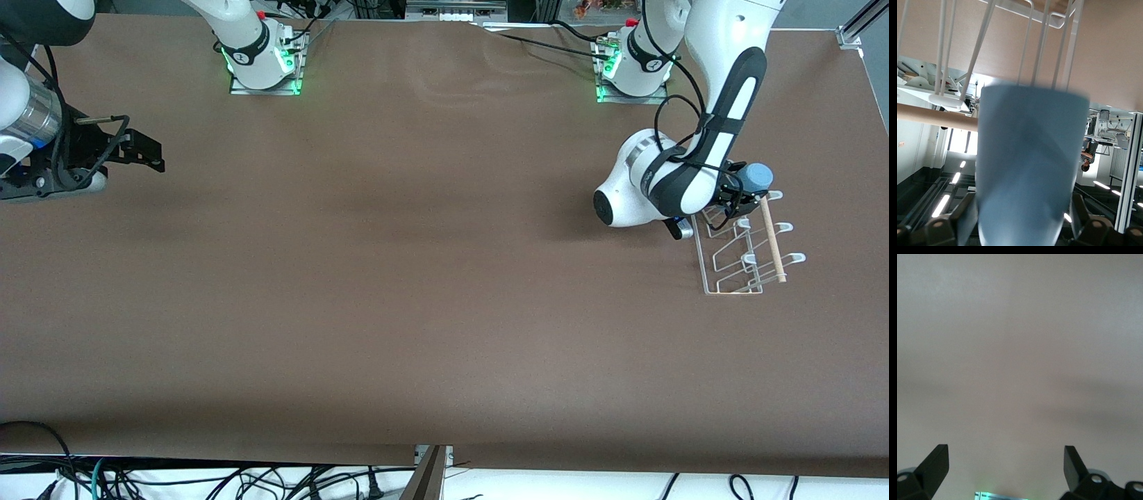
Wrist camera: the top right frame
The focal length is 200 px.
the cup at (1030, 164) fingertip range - 69 millimetres
